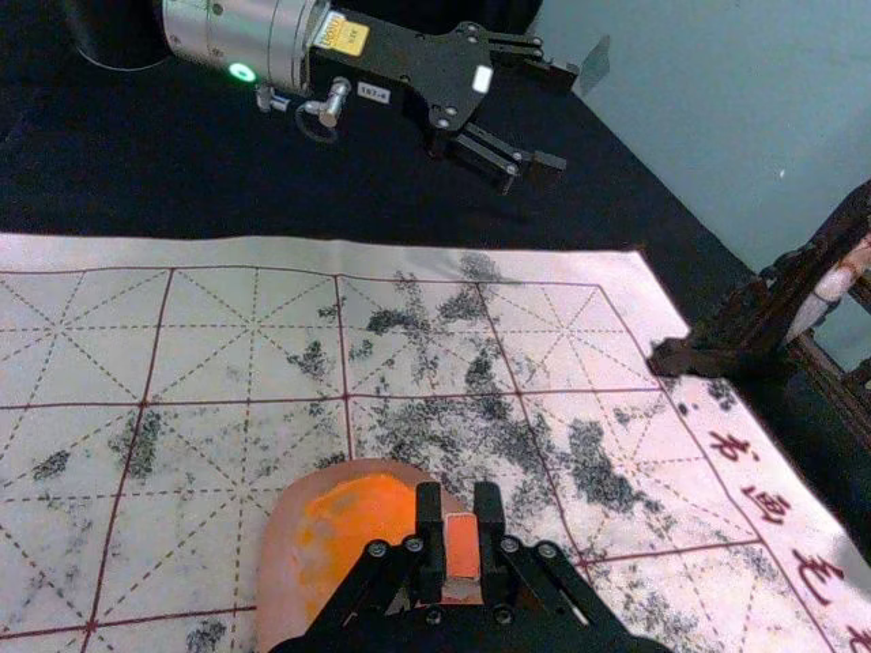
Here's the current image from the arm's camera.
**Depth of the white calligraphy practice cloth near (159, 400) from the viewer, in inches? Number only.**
10.3

